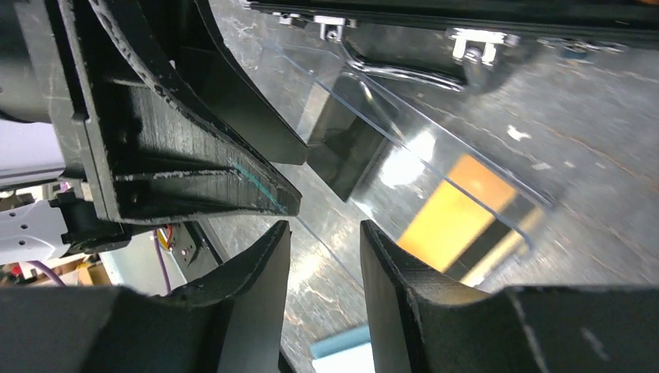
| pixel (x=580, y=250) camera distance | 18.2 cm |
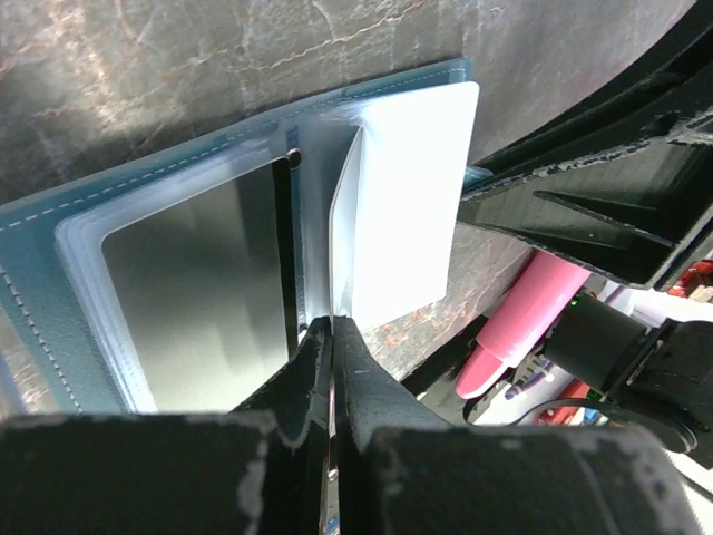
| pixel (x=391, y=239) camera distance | 17.9 cm |
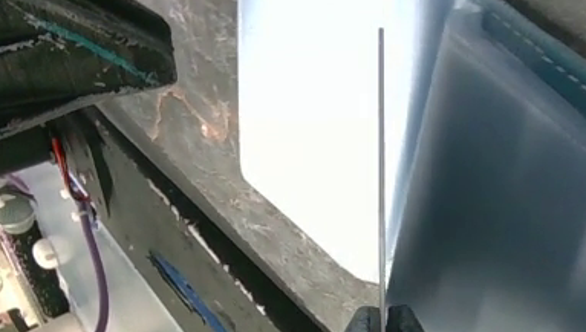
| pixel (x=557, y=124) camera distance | 10.7 cm |
